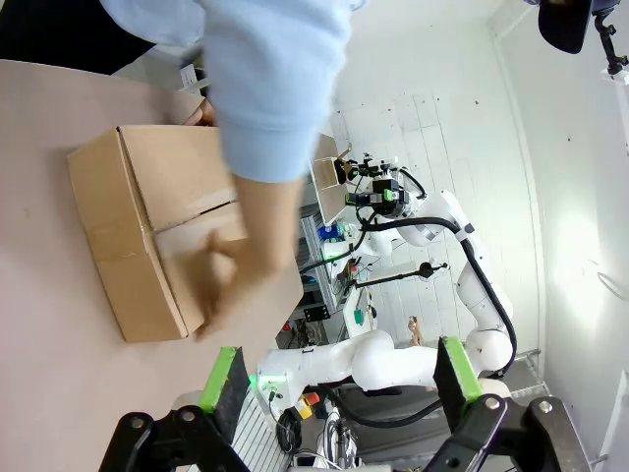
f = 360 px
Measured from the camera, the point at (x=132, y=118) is 0.49 meters away.
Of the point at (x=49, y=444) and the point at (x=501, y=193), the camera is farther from the point at (x=501, y=193).
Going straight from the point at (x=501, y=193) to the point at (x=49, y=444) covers 3.51 meters.
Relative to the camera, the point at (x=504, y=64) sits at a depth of 2.67 meters.
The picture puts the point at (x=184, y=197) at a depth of 0.44 meters.
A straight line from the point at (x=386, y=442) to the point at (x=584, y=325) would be 2.27 meters long.
